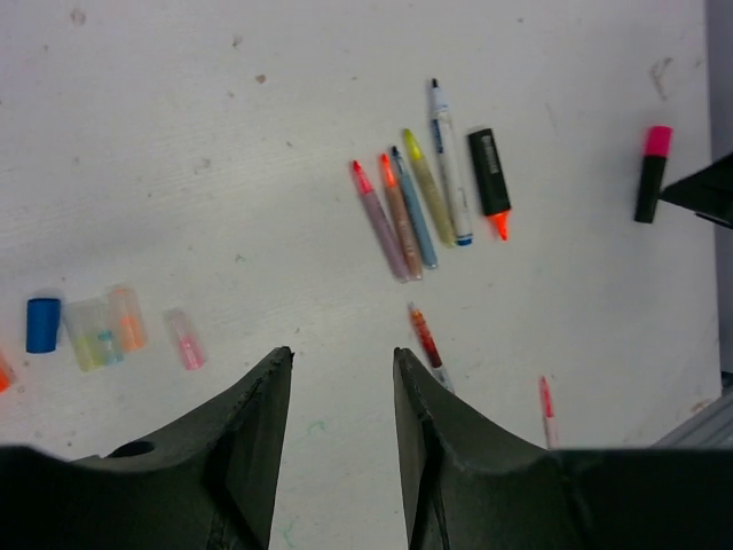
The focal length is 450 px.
more distant of pixel 397,101 / pixel 40,297: Pixel 397,101
pixel 647,97 depth from viewpoint: 0.483 meters
pixel 647,97 to pixel 397,101 dist: 0.315 meters
range to pixel 109,344: 0.285 meters
more distant: pixel 204,49 or pixel 108,477: Pixel 204,49
sensor-to-pixel 615,425 distance: 0.528 meters
